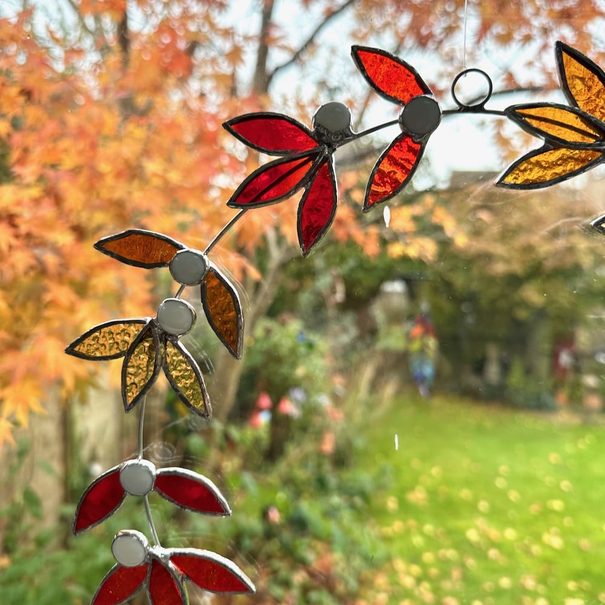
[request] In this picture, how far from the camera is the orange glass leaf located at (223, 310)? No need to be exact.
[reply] 32 centimetres
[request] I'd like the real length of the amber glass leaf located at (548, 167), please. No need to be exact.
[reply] 5 centimetres
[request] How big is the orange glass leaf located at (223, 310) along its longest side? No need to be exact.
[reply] 4 centimetres
